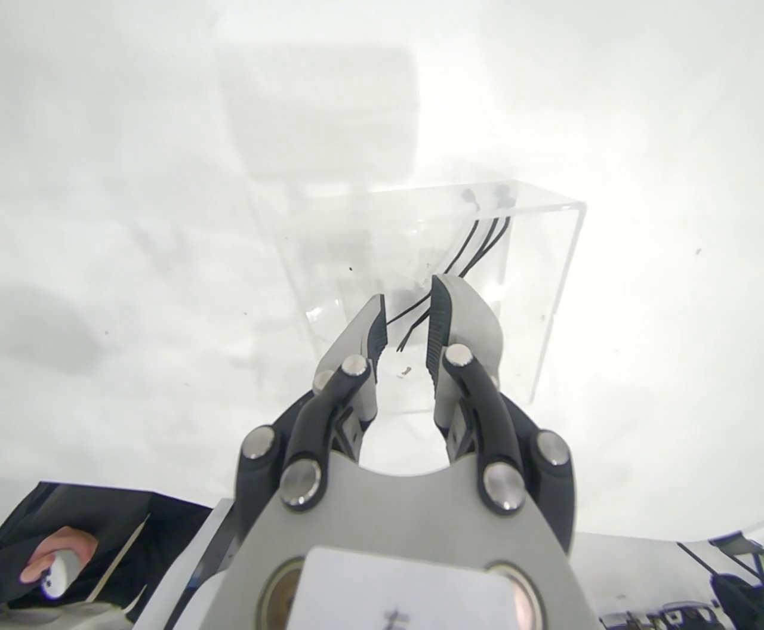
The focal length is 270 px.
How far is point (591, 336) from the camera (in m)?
0.16
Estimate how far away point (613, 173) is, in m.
0.12
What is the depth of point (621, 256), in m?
0.14
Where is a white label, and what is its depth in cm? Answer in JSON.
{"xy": [346, 589], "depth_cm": 4.7}
